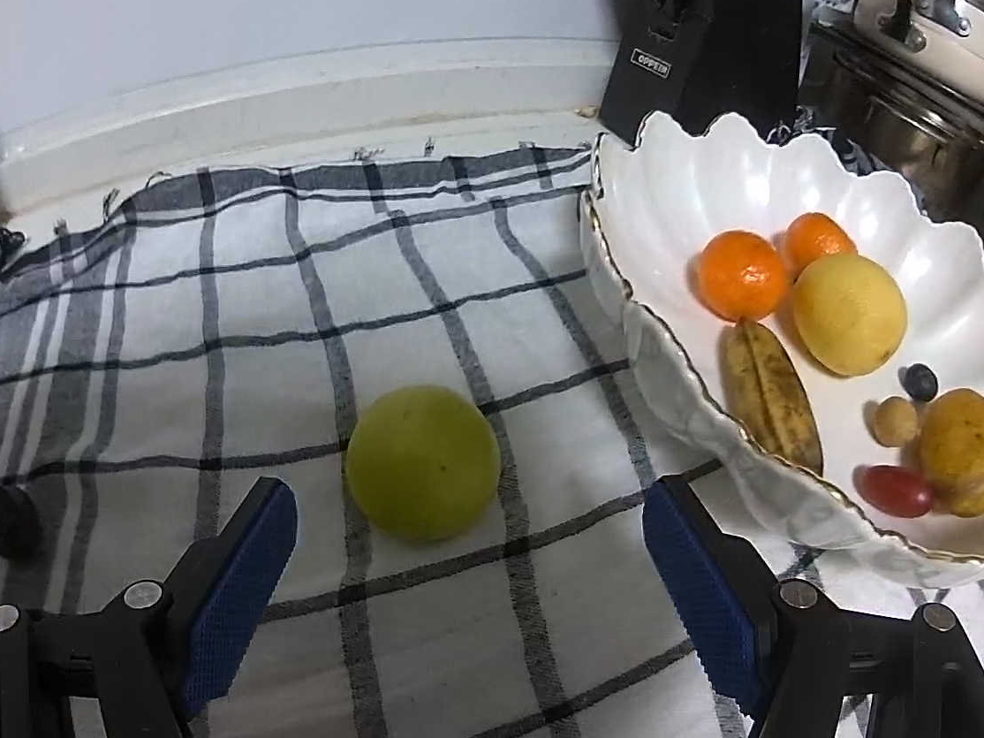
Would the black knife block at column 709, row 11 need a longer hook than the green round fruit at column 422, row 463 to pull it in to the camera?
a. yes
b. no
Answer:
a
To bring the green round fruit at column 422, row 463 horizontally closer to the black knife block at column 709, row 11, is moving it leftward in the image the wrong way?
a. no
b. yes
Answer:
b
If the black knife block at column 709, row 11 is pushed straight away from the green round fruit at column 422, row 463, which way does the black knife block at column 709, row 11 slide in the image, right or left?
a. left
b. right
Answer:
b
